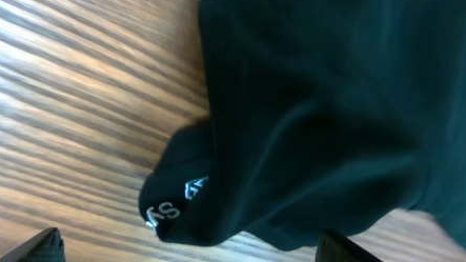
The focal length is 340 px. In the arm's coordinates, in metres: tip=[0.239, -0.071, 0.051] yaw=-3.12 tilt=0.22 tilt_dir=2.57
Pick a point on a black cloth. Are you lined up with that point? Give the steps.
Black cloth: at (364, 27)
Going straight down, the gripper lands at: (163, 119)
Gap right in the picture ≈ 0.080 m
Gap up in the picture ≈ 0.039 m
Picture right, in the arm's axes = (cos(yaw), sin(yaw)) = (cos(-3.12), sin(-3.12)) = (-1.000, -0.022)
Picture up, in the arm's axes = (-sin(yaw), cos(yaw)) = (0.022, -1.000)
Move = gap right × picture right + gap up × picture up = 0.080 × (-1.000, -0.022) + 0.039 × (0.022, -1.000) = (-0.079, -0.041) m
New position = tip + move = (0.239, -0.071) + (-0.079, -0.041) = (0.160, -0.112) m
Distance to move = √((-0.079)² + (-0.041)²) = 0.089 m
Lined up (within 0.02 m)? 0.089 ≥ 0.02, so no
